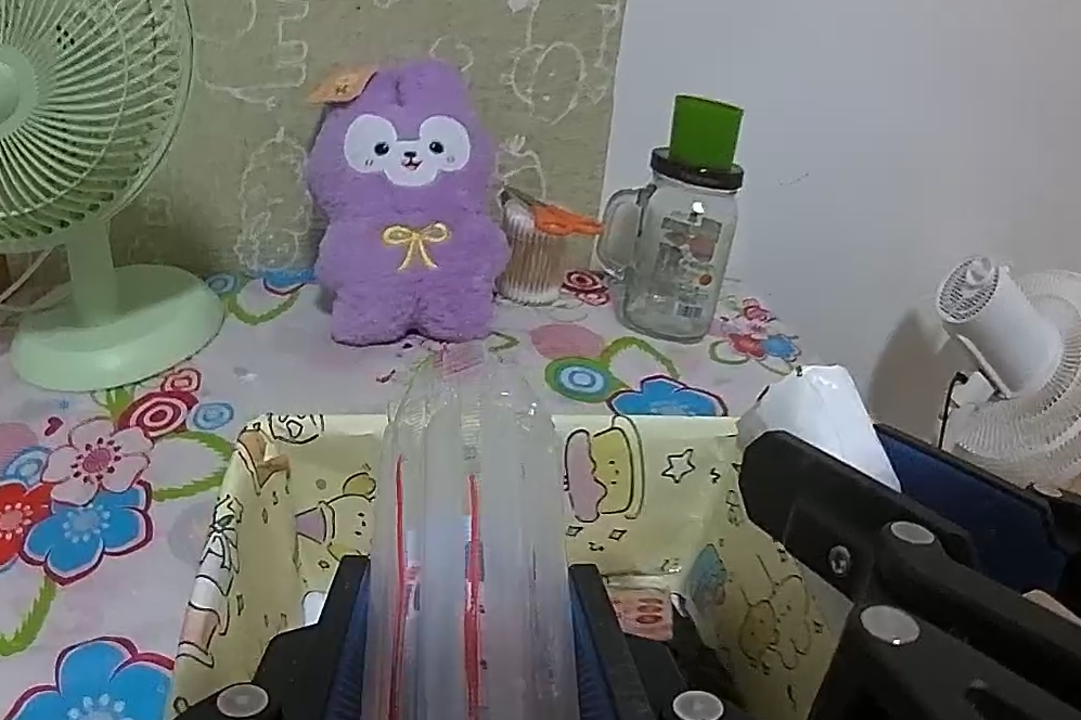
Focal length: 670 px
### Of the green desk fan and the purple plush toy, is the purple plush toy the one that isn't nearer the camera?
Yes.

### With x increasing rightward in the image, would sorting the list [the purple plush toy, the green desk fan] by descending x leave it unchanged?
Yes.

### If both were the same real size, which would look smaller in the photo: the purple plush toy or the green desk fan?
The purple plush toy.

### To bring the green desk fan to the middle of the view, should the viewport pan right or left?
Left.

